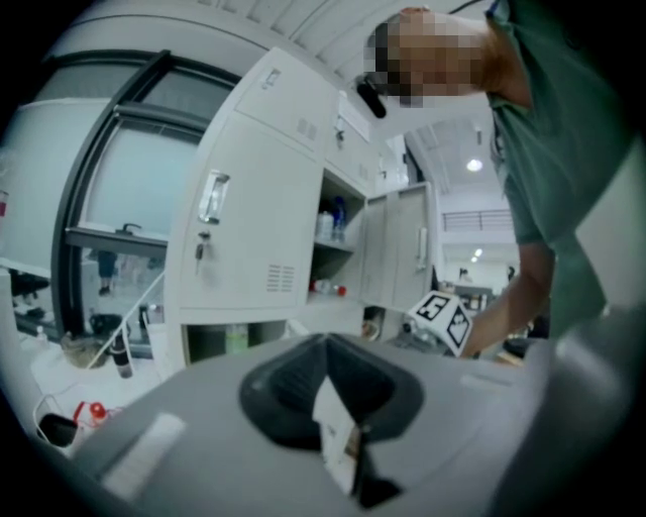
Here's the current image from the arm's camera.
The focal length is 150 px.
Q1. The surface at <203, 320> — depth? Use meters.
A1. roughly 0.235 m

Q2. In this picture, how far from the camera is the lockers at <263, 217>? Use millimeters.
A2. roughly 316 mm

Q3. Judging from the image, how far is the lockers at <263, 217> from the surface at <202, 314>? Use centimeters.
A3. roughly 23.5 cm

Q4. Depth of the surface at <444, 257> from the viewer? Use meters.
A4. roughly 5.025 m

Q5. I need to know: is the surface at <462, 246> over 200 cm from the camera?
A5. yes

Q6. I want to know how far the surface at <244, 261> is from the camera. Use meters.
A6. roughly 0.291 m

